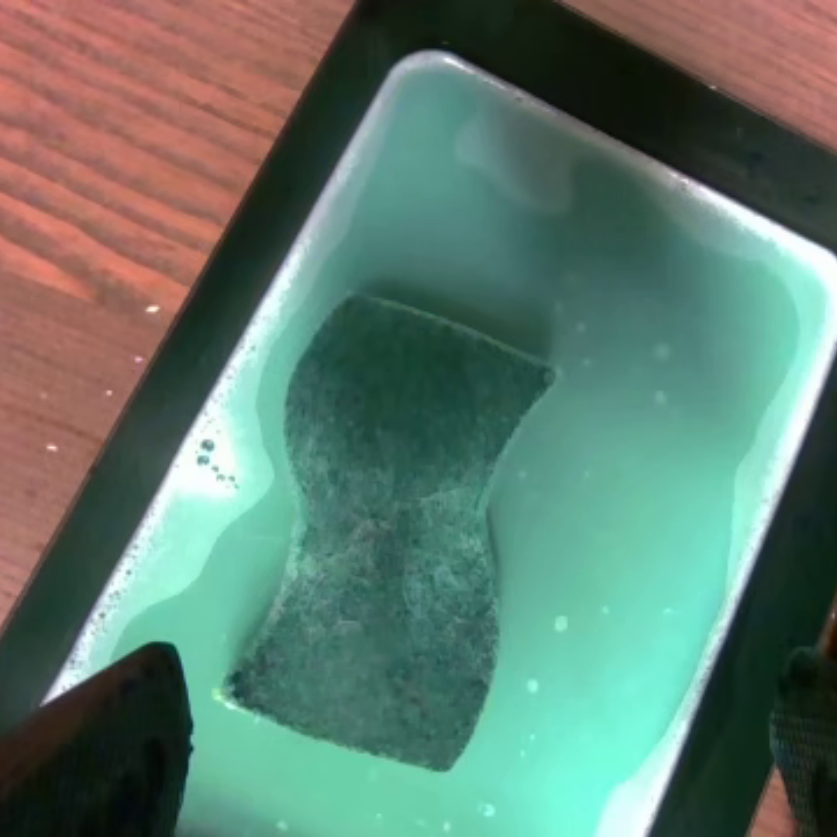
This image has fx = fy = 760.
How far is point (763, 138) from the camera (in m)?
0.219
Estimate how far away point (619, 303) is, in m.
0.239
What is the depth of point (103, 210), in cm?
22.4
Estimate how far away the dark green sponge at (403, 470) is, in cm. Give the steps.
Real size ≈ 11.0 cm
Opposite edges: (345, 744), (436, 317)
Apparent size = sqrt((436 - 345)^2 + (744 - 317)^2) = 437 px
Distance from the camera = focal length * real size / apparent size = 760 * 11.0 / 437 = 19.1 cm
